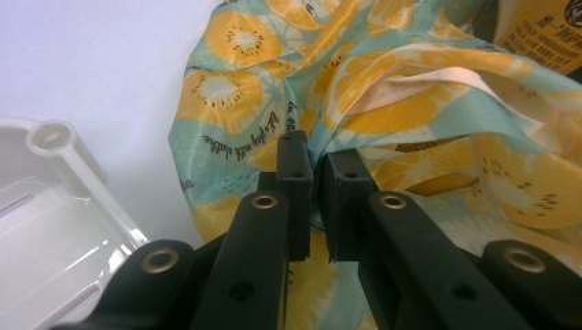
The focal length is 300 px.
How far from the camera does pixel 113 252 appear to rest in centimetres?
13.4

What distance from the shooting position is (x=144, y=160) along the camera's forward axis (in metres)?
0.161

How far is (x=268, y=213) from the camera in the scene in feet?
0.236

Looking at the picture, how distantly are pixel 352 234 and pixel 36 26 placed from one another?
24.2cm

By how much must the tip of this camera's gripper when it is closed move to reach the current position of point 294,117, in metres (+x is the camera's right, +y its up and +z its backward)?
(-0.003, 0.019, -0.043)

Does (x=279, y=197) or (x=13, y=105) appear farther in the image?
(x=13, y=105)

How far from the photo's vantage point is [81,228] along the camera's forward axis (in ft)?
0.448

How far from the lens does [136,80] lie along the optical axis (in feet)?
0.613

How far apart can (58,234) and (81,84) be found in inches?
3.68

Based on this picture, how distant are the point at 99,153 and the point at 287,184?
127 millimetres

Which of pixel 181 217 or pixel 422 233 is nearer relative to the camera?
pixel 422 233

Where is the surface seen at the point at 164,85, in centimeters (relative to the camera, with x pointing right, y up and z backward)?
(-8.1, 5.0, -18.9)

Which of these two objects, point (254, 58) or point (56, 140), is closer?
point (56, 140)

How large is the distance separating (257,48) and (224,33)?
0.067ft

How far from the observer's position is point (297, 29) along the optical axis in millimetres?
191

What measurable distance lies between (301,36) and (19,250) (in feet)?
0.600

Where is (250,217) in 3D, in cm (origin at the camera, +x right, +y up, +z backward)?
(-1.0, -1.2, -7.1)

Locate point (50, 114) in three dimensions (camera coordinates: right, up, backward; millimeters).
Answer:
(-134, 28, -164)

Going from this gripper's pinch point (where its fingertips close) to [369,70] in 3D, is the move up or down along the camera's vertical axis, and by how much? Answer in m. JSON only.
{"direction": "up", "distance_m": 0.027}

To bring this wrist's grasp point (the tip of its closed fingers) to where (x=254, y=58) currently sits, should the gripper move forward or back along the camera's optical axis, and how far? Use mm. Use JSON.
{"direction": "forward", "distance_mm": 65}

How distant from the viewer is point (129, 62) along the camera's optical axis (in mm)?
193

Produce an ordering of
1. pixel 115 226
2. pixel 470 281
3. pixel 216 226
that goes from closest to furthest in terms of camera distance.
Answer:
pixel 470 281 < pixel 216 226 < pixel 115 226

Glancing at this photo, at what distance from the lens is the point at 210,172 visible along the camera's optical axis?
12.3 centimetres

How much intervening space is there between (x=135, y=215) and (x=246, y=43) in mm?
112

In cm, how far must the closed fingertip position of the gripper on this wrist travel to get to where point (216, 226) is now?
4.3

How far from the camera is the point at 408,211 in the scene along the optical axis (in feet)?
0.236

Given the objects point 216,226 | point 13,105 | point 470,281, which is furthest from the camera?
point 13,105
